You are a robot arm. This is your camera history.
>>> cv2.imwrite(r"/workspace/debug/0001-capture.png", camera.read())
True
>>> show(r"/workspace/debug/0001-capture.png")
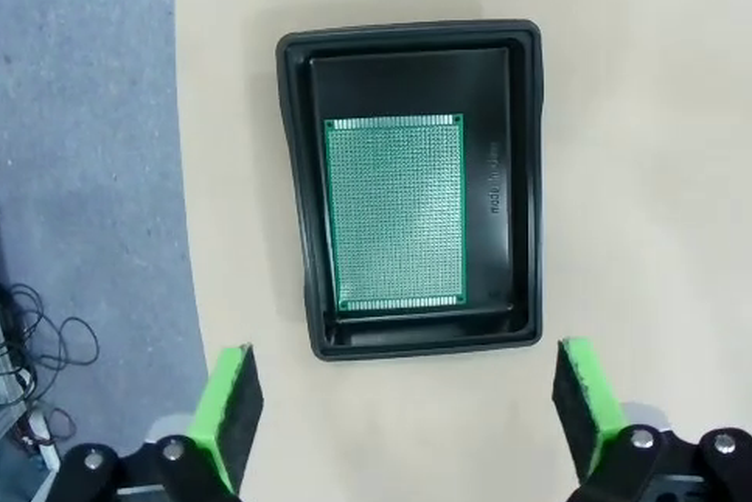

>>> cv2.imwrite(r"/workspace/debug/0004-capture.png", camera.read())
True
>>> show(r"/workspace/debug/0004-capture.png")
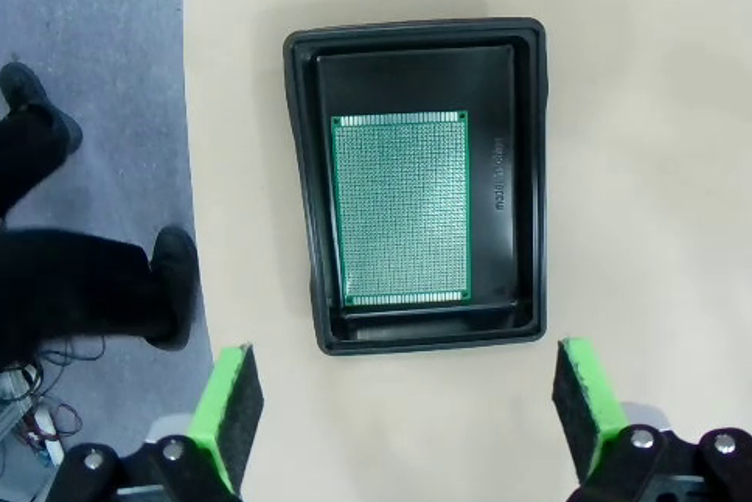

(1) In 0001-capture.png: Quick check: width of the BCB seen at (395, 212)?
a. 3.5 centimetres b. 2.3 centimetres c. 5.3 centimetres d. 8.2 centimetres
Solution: d
